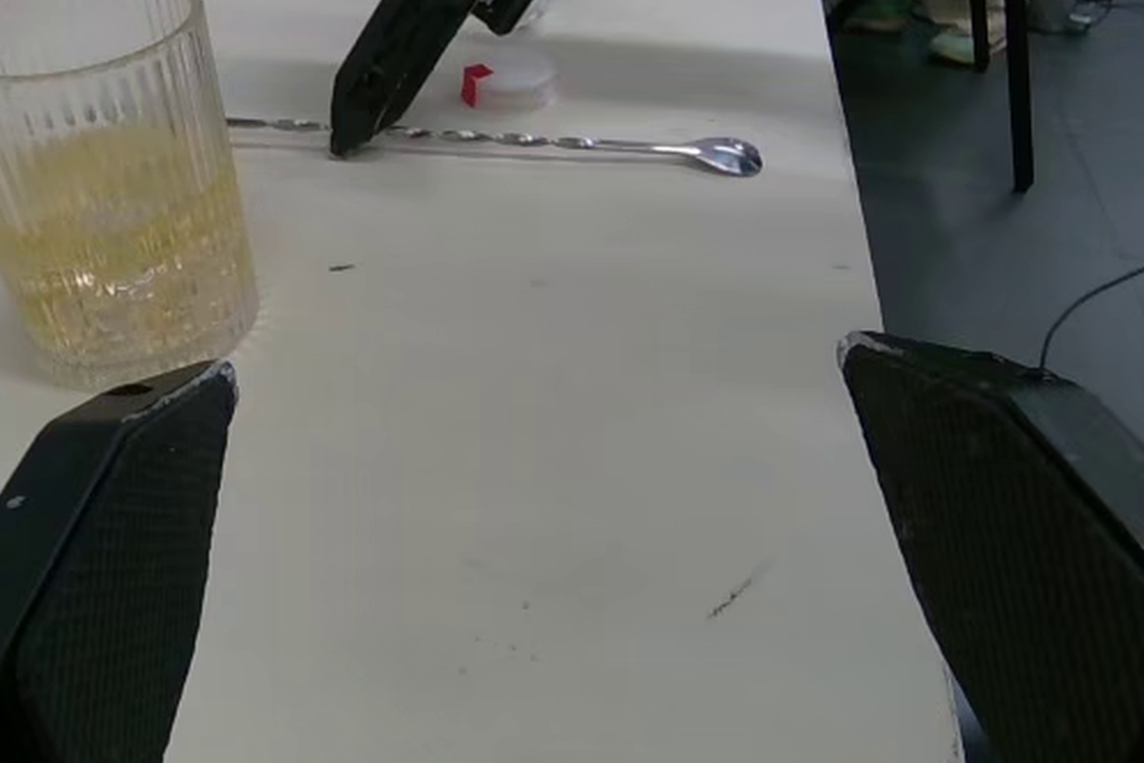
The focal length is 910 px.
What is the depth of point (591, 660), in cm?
18.6
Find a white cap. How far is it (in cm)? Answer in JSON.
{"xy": [506, 76], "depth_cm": 38.3}
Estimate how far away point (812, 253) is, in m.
0.29
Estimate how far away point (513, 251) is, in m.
0.30
